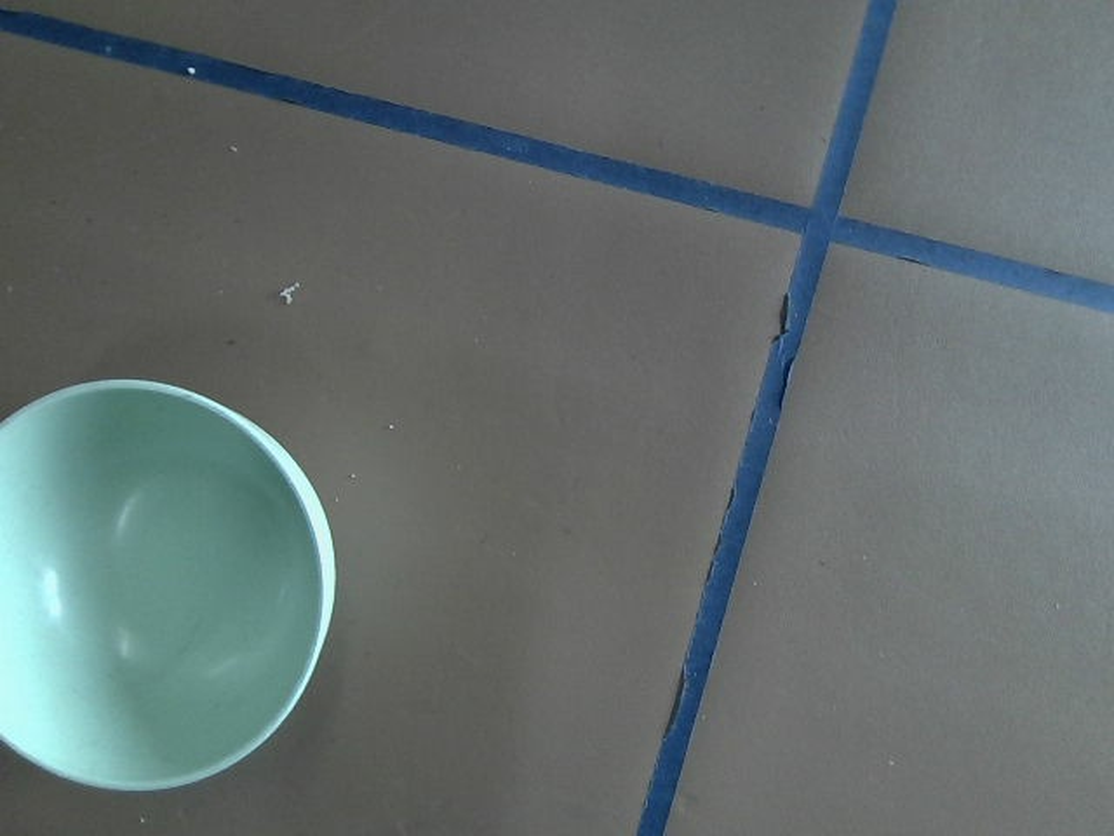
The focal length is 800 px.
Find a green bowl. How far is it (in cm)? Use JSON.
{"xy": [167, 573], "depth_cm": 30.2}
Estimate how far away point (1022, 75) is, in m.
0.298
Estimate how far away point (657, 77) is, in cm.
30.4
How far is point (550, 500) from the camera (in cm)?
31.1
